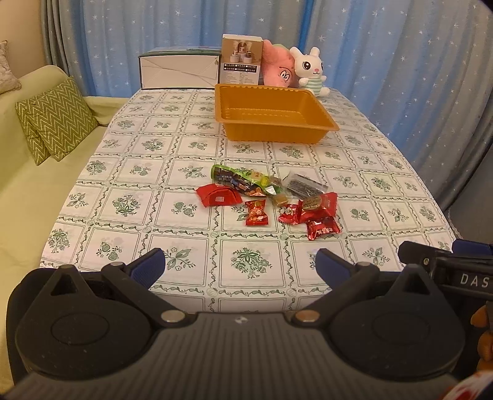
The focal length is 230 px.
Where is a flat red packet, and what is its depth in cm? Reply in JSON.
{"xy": [218, 195], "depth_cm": 35.5}
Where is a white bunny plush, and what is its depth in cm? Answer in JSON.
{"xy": [309, 72], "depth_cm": 67.2}
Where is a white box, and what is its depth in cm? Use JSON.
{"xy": [178, 72], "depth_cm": 66.4}
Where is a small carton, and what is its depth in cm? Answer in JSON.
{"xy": [242, 60], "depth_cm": 66.5}
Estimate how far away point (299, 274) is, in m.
0.29
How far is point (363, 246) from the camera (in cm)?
32.7
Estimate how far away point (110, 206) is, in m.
0.34
